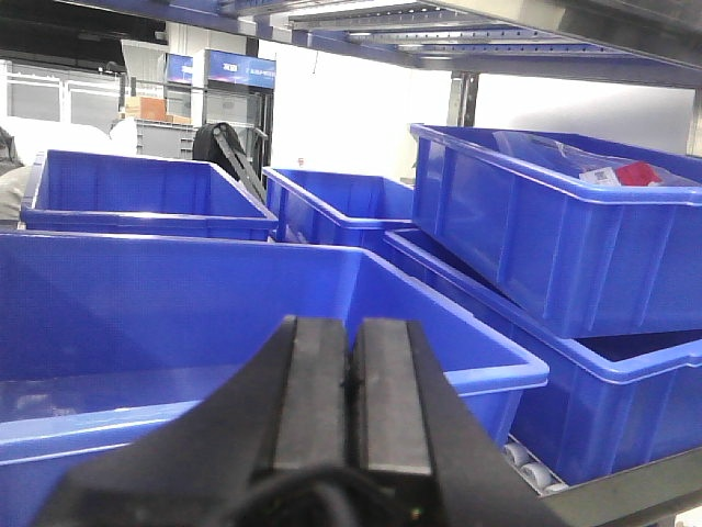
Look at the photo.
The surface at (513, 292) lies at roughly 65.0 cm from the camera.
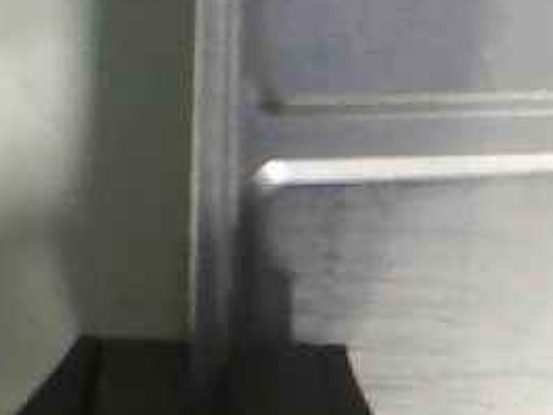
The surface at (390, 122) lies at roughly 13.0 cm from the camera.
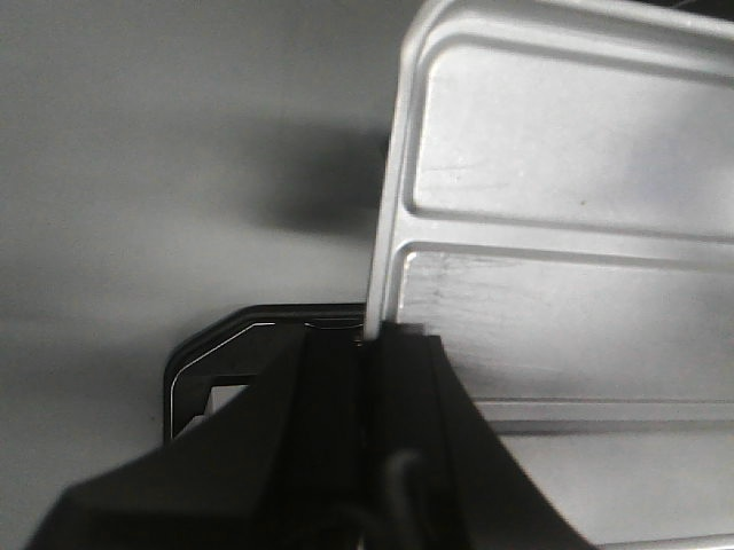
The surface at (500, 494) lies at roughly 7.3 cm from the camera.
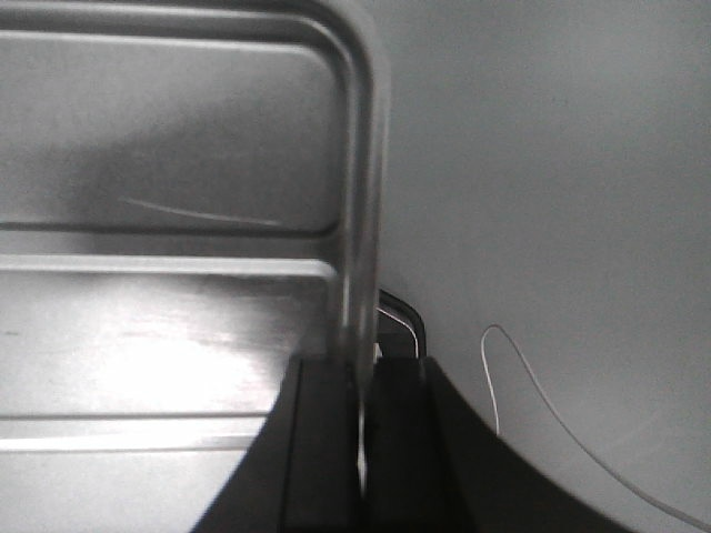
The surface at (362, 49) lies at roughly 11.0 cm from the camera.
